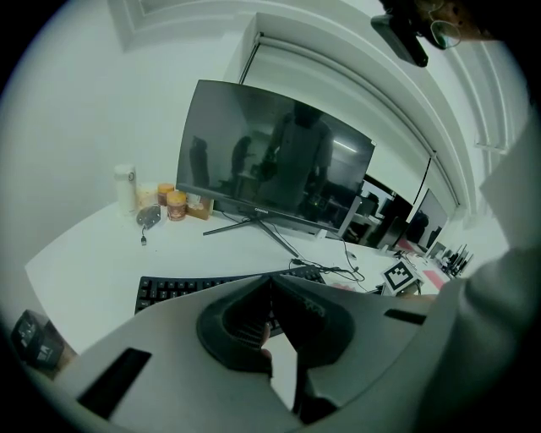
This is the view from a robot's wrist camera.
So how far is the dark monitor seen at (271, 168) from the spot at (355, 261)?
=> 54.3 centimetres
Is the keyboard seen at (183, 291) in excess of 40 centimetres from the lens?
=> no
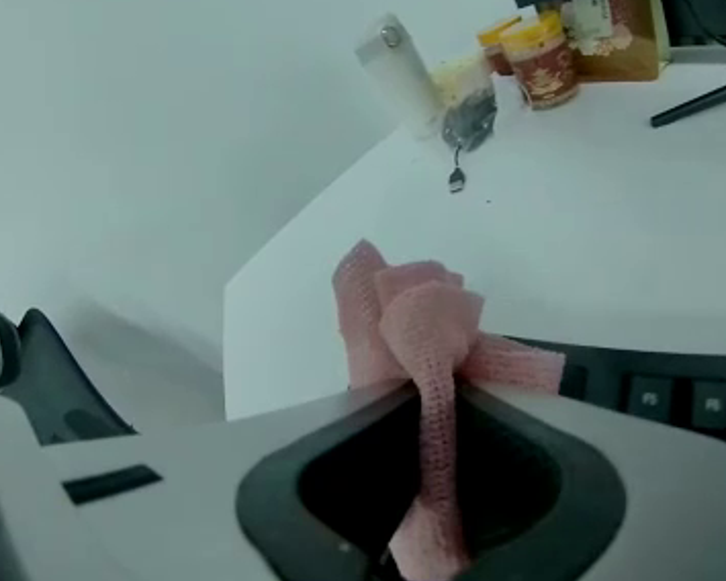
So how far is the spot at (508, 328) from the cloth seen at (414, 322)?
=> 8.6 centimetres
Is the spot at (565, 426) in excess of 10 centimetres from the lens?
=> no
